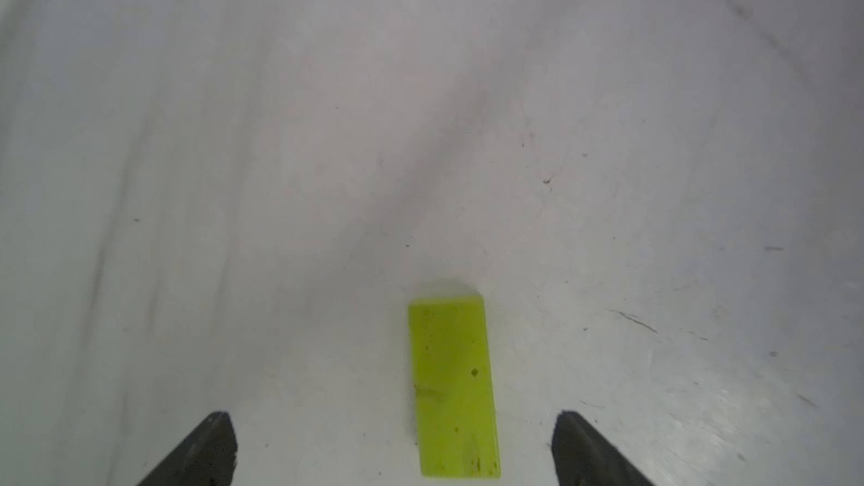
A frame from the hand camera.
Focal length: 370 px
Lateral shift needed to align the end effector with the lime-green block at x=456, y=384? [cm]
The lateral offset of the lime-green block at x=456, y=384 from the gripper fingertips is 2.6 cm to the right.
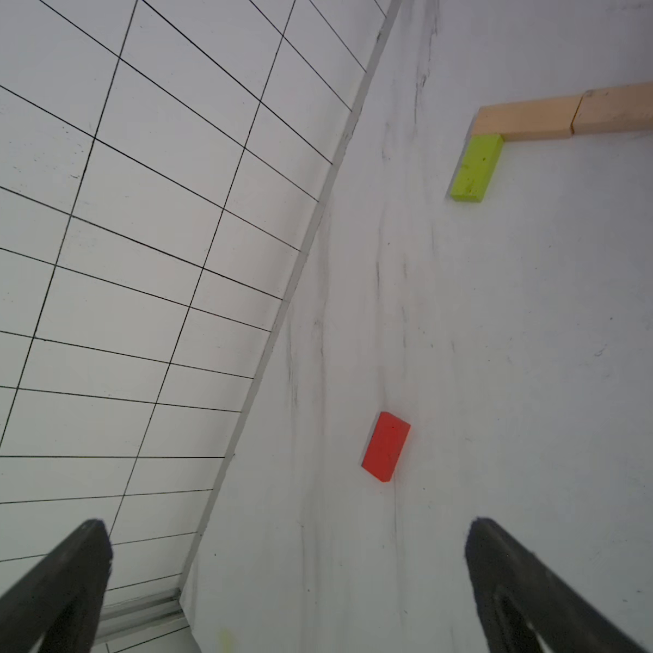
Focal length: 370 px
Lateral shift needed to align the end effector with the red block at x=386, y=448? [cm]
The lateral offset of the red block at x=386, y=448 from the gripper fingertips is 10.6 cm to the right.
